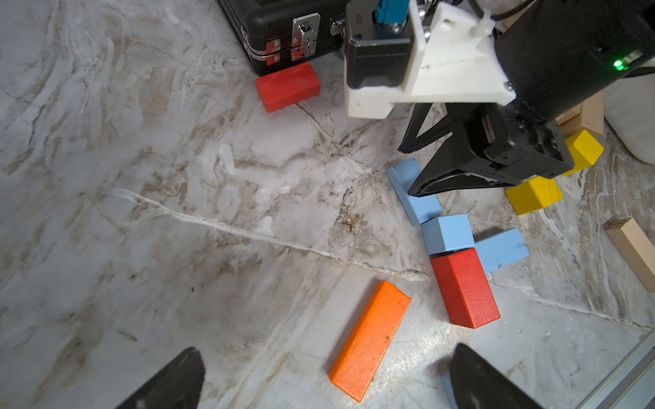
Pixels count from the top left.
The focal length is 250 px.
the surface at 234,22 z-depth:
25.0 centimetres
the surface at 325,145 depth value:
26.1 centimetres
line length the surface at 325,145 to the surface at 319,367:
19.3 centimetres
